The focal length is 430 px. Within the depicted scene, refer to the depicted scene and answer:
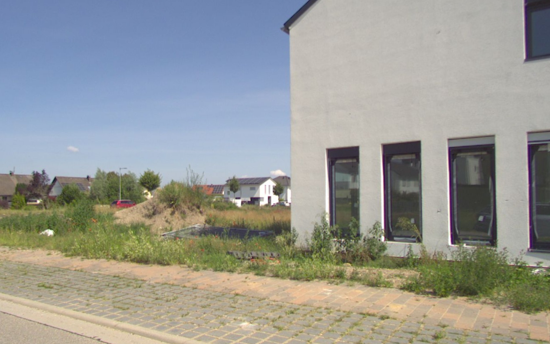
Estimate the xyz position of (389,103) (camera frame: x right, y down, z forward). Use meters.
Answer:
(2.63, -1.56, 10.68)

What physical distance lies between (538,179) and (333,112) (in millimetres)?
4489

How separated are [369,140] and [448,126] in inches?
67.1

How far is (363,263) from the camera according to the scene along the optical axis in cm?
1001

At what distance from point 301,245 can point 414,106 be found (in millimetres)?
4277

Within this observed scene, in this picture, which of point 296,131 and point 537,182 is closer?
point 537,182

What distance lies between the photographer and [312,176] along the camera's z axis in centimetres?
1156

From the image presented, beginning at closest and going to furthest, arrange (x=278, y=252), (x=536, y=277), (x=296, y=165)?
(x=536, y=277)
(x=278, y=252)
(x=296, y=165)

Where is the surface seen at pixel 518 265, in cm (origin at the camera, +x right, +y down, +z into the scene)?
(321, 123, 627)

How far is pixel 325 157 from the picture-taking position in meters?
11.4

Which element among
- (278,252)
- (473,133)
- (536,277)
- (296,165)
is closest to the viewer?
(536,277)

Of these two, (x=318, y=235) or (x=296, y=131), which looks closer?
(x=318, y=235)

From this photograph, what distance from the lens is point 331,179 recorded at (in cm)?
1151

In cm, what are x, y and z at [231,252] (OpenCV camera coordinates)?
(-96, 172, 946)

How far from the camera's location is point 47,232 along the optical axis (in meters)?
15.0

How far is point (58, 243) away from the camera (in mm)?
11819

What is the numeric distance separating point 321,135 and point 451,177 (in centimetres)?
315

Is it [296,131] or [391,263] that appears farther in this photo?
[296,131]

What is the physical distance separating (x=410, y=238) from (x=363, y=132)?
2663mm

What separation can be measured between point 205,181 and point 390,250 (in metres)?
9.15

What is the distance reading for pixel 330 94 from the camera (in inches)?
450

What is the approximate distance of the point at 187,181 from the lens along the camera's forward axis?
56.6 feet

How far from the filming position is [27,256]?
984 centimetres
